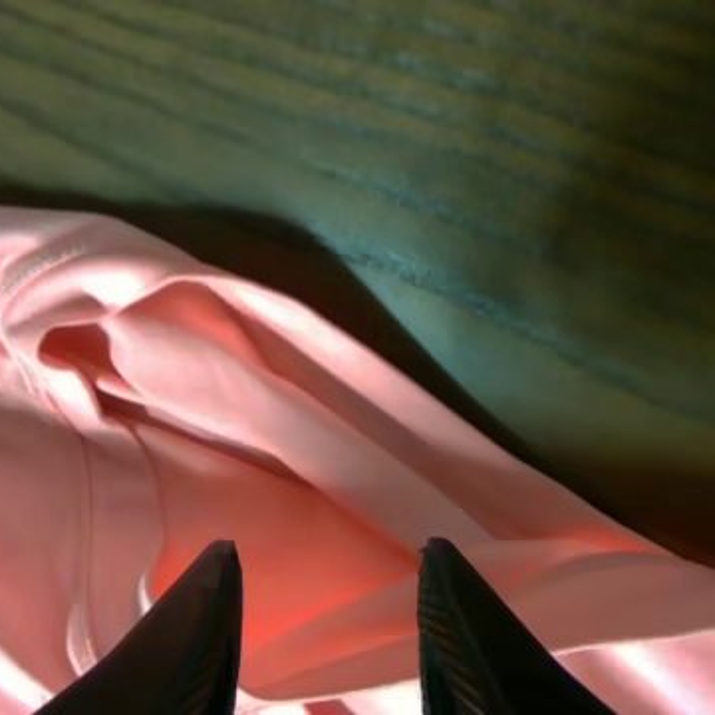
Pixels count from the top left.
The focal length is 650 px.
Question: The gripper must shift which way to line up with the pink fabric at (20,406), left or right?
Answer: left

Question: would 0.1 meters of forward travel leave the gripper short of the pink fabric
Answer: no

